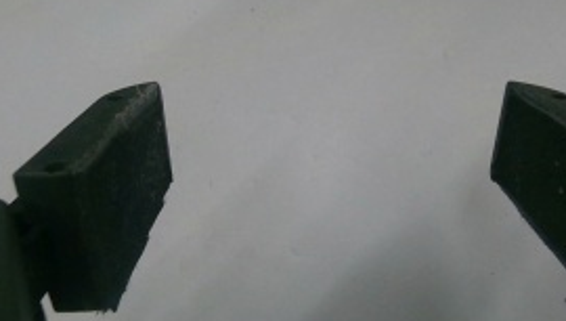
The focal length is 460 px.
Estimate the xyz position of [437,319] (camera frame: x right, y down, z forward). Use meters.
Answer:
(0.039, 0.040, 0.114)

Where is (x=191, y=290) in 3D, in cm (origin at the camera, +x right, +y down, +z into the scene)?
(-2.7, 3.9, 14.2)

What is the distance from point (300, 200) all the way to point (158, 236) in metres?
0.05

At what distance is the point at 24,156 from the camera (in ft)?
0.68

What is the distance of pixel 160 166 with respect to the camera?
0.339ft

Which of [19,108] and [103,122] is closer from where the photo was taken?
[103,122]

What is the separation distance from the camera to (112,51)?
24.1cm

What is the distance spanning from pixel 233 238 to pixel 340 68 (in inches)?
3.14

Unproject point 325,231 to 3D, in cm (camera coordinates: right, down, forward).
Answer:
(1.3, 2.2, 13.9)

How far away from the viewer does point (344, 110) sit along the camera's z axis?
0.17 meters

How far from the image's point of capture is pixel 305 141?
16.3cm

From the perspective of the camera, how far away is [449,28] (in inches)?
6.90

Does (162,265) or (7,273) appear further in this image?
(162,265)

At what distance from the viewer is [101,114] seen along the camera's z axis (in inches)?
3.57

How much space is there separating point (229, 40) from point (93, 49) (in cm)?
8.4

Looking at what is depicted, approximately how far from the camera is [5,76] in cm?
25.8

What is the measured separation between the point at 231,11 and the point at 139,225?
0.16 metres

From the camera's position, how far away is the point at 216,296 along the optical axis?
0.14 meters

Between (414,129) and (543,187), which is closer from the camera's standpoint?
(543,187)

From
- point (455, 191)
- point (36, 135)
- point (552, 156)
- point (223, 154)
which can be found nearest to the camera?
point (552, 156)

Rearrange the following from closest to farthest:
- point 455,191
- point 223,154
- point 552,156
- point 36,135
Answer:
point 552,156 → point 455,191 → point 223,154 → point 36,135

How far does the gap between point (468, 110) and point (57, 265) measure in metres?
0.13

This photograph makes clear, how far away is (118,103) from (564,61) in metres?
0.14
